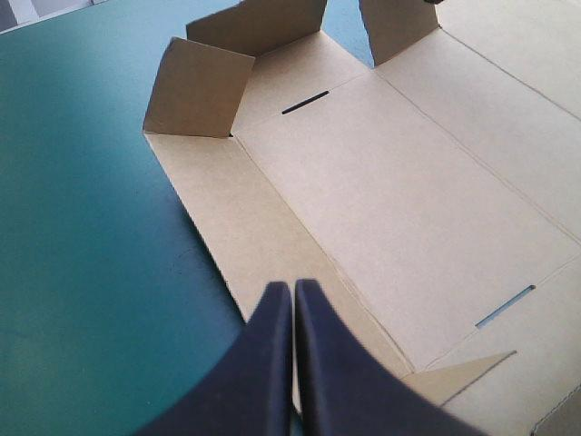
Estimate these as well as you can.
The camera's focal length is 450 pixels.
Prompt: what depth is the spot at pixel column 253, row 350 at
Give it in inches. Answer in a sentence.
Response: The spot at pixel column 253, row 350 is at a depth of 3.3 in.

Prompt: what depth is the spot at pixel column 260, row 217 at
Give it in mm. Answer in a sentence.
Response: From the viewpoint of this photo, the spot at pixel column 260, row 217 is 401 mm away.

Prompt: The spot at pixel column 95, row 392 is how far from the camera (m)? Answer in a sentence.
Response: In this image, the depth of the spot at pixel column 95, row 392 is roughly 0.331 m.

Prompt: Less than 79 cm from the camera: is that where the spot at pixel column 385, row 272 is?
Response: Yes

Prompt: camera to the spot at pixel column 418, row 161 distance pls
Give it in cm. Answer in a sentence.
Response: From where the picture was taken, the spot at pixel column 418, row 161 is about 43.7 cm away.

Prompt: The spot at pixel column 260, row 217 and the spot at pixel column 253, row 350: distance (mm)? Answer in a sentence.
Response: Going straight from the spot at pixel column 260, row 217 to the spot at pixel column 253, row 350 covers 319 mm.

